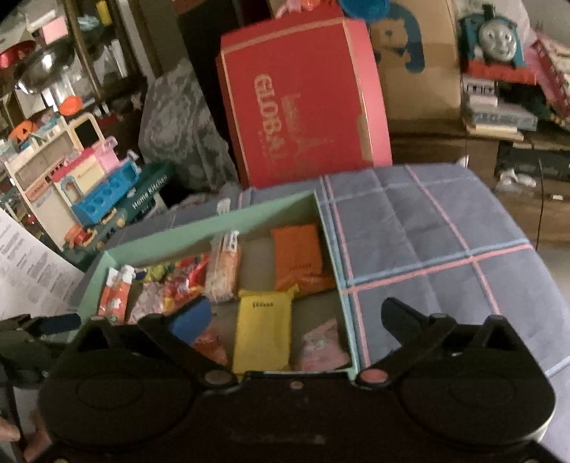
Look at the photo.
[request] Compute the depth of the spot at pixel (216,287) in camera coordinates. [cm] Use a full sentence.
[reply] In this image, the depth of the spot at pixel (216,287) is roughly 29.7 centimetres.
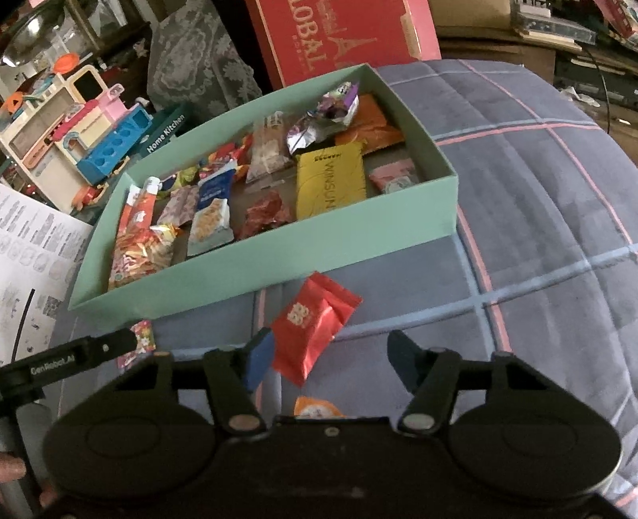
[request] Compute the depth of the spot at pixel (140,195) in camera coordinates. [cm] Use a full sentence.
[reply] In this image, the depth of the spot at pixel (140,195) is roughly 33.6 centimetres.
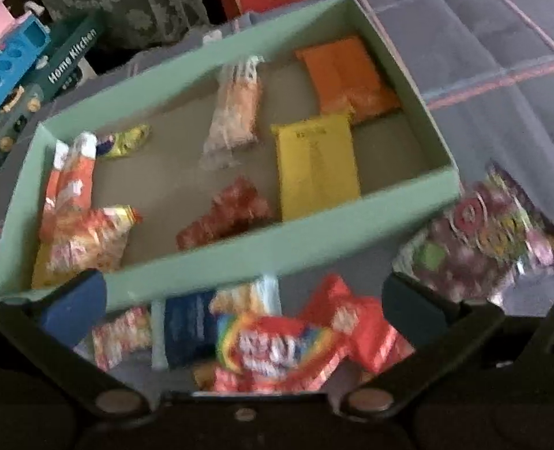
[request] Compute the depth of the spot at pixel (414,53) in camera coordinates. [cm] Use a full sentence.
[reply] In this image, the depth of the spot at pixel (414,53) is roughly 37.3 centimetres.
